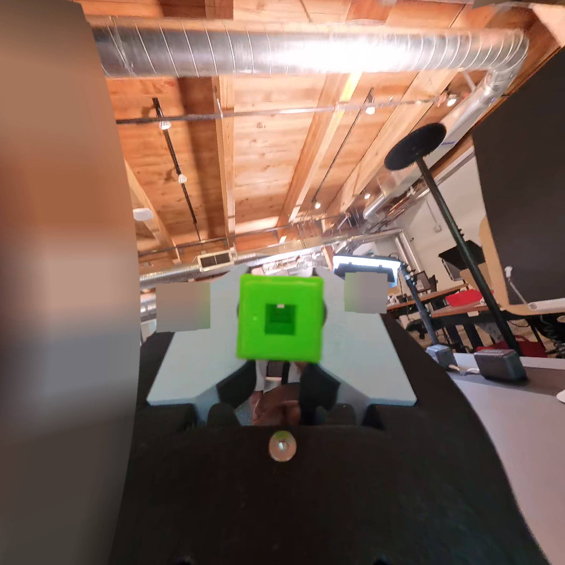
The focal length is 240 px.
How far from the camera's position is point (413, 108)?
306.3 cm

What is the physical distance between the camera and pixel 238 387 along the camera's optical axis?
0.234ft

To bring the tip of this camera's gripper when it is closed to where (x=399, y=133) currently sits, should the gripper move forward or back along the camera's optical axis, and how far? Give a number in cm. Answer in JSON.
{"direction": "forward", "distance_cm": 320.9}

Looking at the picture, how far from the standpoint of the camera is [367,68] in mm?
1813

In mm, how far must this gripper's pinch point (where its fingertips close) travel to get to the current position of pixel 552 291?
553

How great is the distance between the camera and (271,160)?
11.885 feet

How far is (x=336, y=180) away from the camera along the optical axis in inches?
185.84

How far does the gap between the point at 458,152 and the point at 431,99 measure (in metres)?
2.399

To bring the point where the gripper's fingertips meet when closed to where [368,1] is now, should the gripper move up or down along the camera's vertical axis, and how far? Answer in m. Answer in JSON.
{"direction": "up", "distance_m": 2.235}

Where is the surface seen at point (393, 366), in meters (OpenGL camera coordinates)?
(0.034, -0.026, -0.072)

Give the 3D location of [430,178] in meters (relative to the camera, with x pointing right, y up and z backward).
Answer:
(1.002, 0.706, -1.610)

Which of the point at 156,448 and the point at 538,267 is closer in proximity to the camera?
the point at 156,448

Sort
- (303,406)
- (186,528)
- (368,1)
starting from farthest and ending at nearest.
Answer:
(368,1), (303,406), (186,528)

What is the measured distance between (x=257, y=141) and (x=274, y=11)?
1.310 metres

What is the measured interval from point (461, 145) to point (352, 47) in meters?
3.972

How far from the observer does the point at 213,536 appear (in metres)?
0.039

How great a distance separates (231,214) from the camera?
13.410ft

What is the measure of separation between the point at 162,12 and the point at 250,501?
111.75 inches

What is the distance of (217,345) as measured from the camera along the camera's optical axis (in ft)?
0.257

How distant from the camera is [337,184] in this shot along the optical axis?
4882mm

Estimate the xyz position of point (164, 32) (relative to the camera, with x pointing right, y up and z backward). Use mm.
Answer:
(-658, 1398, -1324)

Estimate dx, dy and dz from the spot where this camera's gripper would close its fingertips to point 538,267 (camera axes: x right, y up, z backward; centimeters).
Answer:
(47.7, 2.0, -29.8)

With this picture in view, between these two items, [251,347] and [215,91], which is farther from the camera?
[215,91]

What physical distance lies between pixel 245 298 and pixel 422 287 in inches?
168.92

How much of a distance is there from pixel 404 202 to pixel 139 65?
16.157 feet

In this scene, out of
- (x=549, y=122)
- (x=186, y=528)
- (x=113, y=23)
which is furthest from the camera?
(x=113, y=23)

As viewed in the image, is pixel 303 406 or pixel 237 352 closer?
pixel 237 352
